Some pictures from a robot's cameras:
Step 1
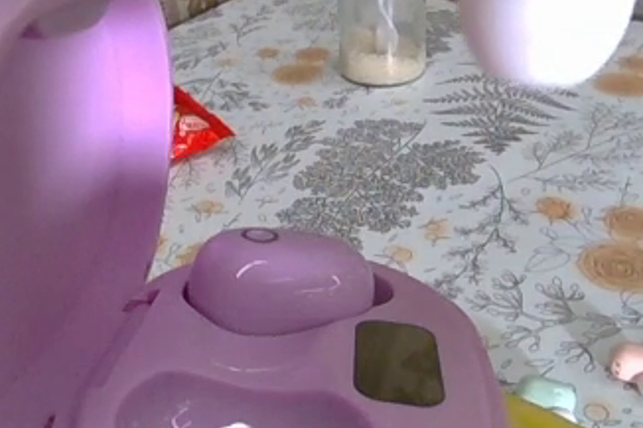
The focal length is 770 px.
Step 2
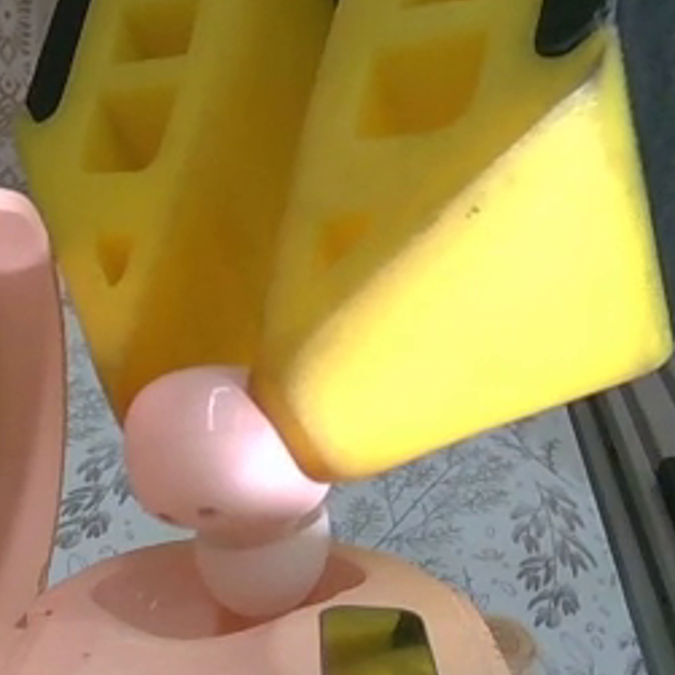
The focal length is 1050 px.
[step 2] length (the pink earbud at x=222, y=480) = 2 centimeters
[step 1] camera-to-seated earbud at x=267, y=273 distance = 8 centimeters
